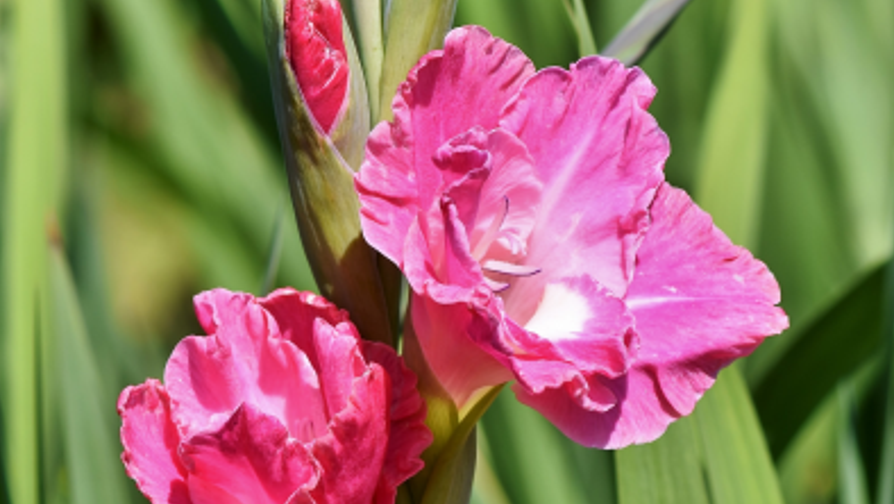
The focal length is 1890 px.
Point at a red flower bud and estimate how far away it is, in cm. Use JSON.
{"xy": [316, 51], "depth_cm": 36.8}
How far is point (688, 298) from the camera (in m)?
0.38
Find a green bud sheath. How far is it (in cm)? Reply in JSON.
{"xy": [327, 171], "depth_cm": 37.3}
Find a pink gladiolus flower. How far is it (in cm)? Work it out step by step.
Pixel: (554, 244)
Edge pixels: (409, 80), (699, 398)
Size in pixels = sqrt((699 - 409)^2 + (398 - 80)^2) = 430 px
Actual size: about 8.5 cm
Distance from the camera = focal length * actual size / size in pixels = 1890 * 8.5 / 430 = 37.4 cm
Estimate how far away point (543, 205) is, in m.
0.38
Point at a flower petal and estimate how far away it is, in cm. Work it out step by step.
Pixel: (675, 328)
Edge pixels: (597, 446), (731, 241)
Size in pixels = sqrt((731 - 597)^2 + (446 - 241)^2) = 245 px
Actual size: about 4.9 cm
Distance from the camera = focal length * actual size / size in pixels = 1890 * 4.9 / 245 = 37.8 cm
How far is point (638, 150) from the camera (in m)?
0.37
